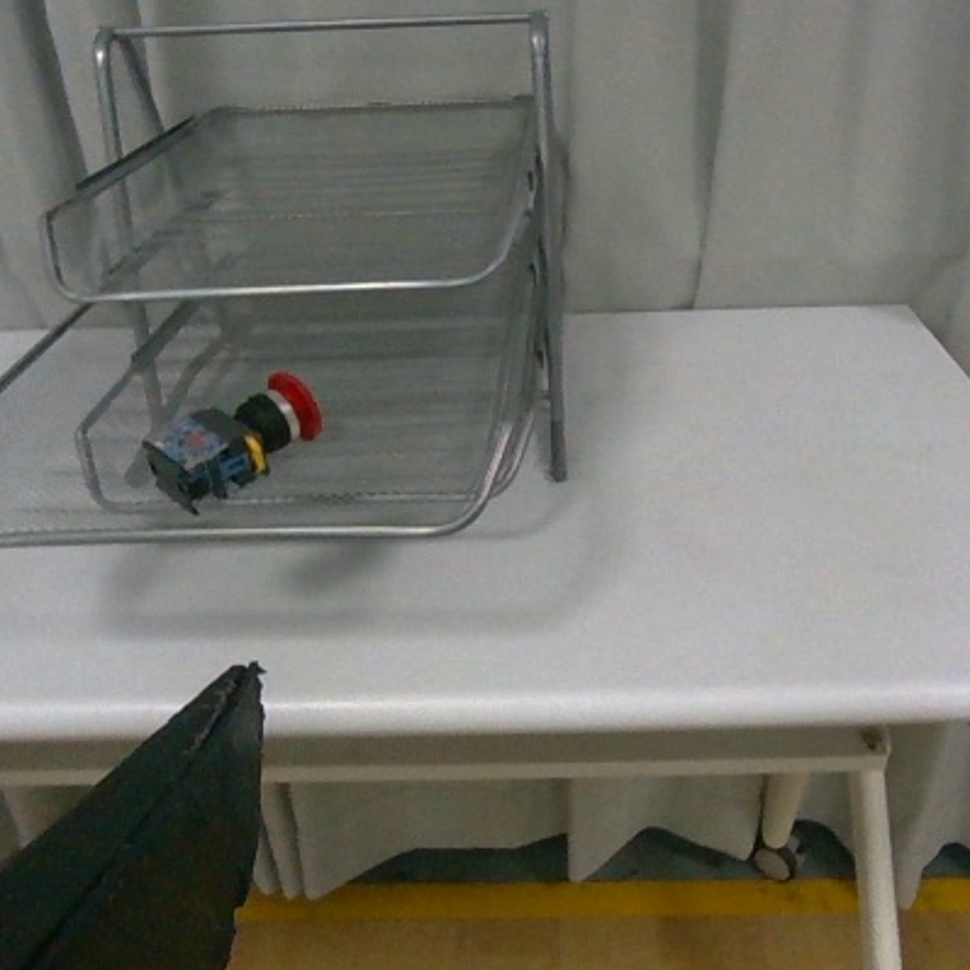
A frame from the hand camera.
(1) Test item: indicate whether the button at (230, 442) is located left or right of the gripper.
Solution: left
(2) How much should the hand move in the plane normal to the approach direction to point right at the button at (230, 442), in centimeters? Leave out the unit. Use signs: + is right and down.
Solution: -15.2, 14.9
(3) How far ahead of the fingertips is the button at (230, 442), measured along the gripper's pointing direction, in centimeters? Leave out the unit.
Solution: 31.1
